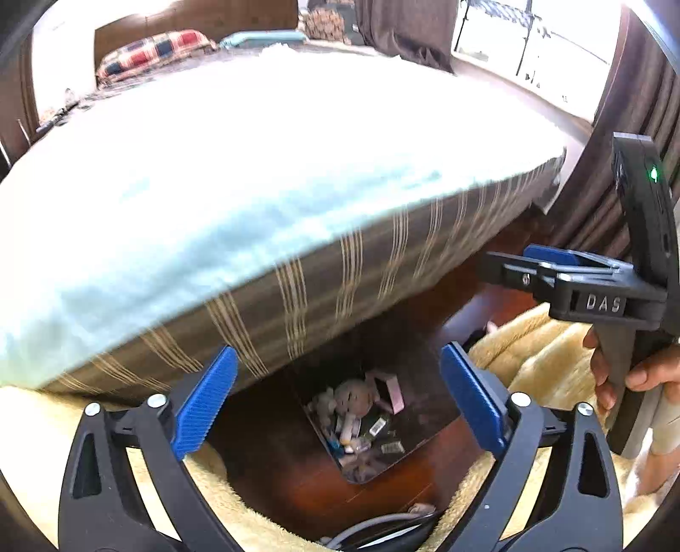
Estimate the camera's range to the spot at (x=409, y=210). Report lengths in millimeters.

168 millimeters.

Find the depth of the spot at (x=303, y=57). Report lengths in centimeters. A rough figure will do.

45 centimeters.

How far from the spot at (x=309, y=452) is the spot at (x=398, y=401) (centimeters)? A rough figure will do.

20 centimeters.

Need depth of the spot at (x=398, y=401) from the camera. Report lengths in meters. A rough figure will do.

0.45 meters.

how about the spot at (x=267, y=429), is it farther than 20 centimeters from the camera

Yes.

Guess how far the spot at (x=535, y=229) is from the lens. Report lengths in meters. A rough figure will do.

1.01 meters.

